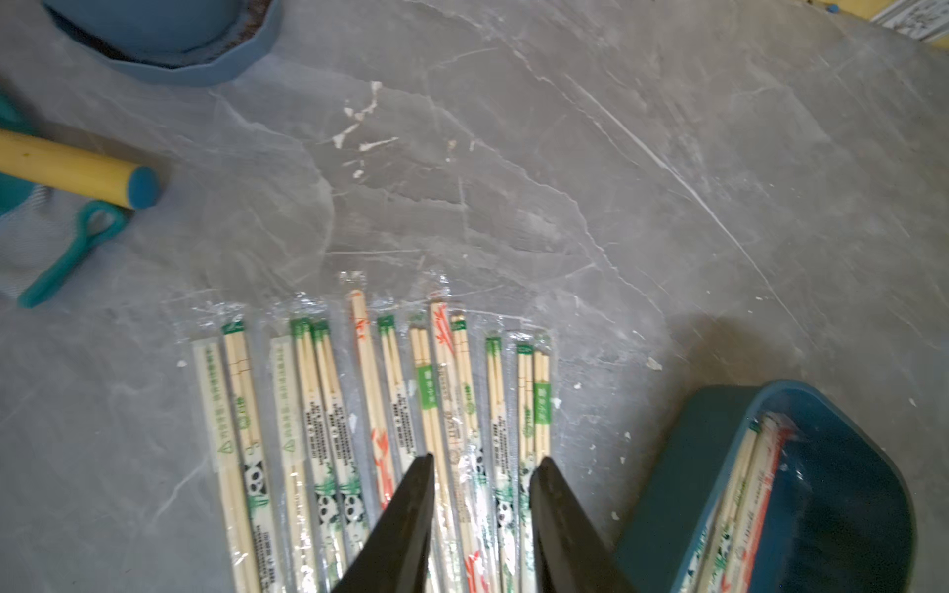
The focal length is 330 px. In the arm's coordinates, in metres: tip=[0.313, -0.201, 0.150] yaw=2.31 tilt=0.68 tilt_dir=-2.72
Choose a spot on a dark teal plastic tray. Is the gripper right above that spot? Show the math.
Dark teal plastic tray: pixel (838, 534)
Spot straight below the gripper: (426, 403)
Error right in the picture ≈ 0.317 m
Error up in the picture ≈ -0.100 m
Picture right, in the arm's axes = (cos(yaw), sin(yaw)) = (cos(2.31), sin(2.31)) = (-0.674, 0.739)
Picture up, in the arm's axes = (-sin(yaw), cos(yaw)) = (-0.739, -0.674)
Move = error right × picture right + error up × picture up = 0.317 × (-0.674, 0.739) + (-0.100) × (-0.739, -0.674) = (-0.140, 0.302) m
New position = tip + move = (0.313, -0.201) + (-0.140, 0.302) = (0.173, 0.101) m
Length of the move = √((-0.140)² + 0.302²) = 0.333 m
Lined up (within 0.02 m)? 0.333 ≥ 0.02, so no
